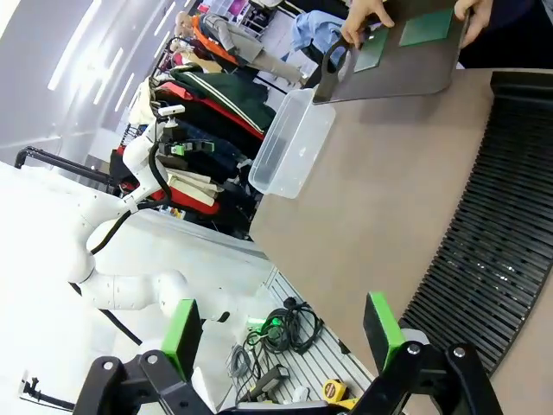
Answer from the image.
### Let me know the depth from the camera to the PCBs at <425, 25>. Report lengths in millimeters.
approximately 435 mm

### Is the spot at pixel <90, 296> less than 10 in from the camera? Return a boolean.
false

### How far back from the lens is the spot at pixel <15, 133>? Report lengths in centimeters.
approximately 202.2 cm

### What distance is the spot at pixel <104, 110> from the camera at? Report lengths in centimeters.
approximately 531.5 cm

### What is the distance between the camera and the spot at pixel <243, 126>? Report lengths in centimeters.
approximately 194.2 cm

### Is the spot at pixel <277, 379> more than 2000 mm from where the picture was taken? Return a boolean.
false

